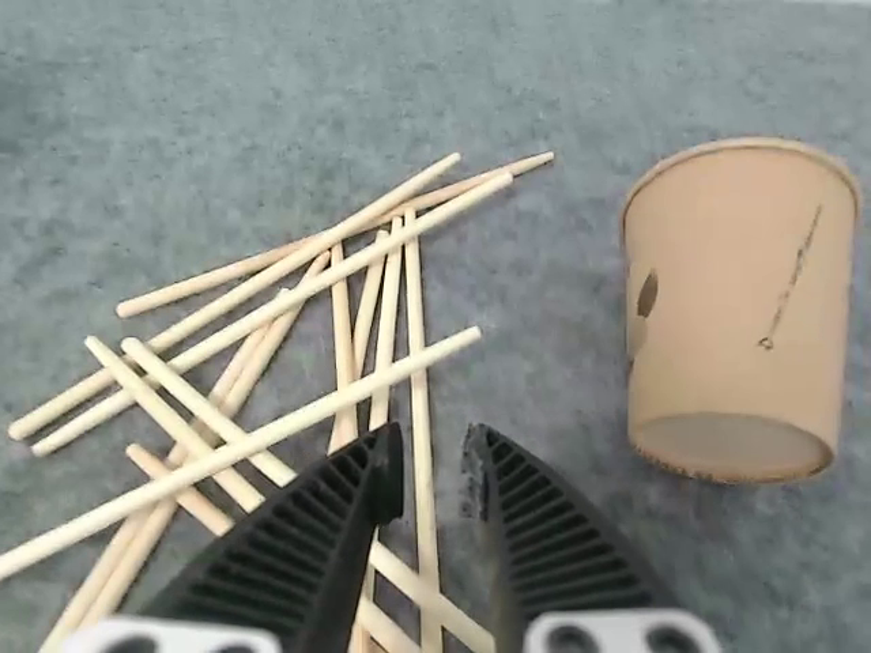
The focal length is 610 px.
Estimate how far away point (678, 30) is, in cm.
32.4
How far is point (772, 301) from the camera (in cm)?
15.9
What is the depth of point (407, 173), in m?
0.263
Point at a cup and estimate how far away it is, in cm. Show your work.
Pixel: (735, 301)
Edge pixels: (740, 138), (740, 482)
Size in pixels = 482 - 138 = 344 px
Physical size ≈ 9.8 cm
Distance = focal length · physical size / size in pixels = 610 · 9.8 / 344 = 17.4 cm
